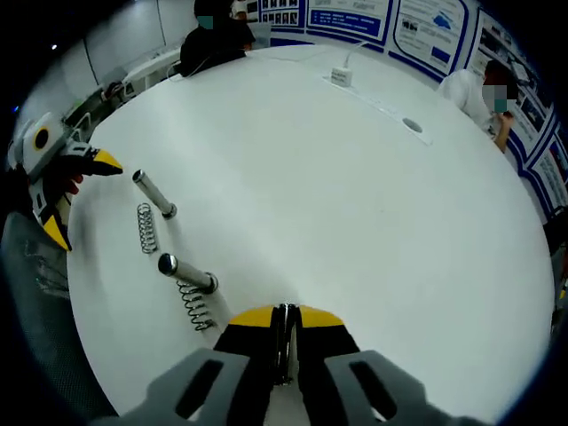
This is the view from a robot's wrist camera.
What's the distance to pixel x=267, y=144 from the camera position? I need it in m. About 0.199 m.
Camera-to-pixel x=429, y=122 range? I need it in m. It's about 0.266 m away.
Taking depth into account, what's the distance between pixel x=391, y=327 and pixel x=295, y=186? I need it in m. Straight line: 0.147 m.
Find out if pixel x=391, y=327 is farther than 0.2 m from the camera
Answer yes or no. no
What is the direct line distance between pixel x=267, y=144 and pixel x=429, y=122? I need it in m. About 0.344 m.
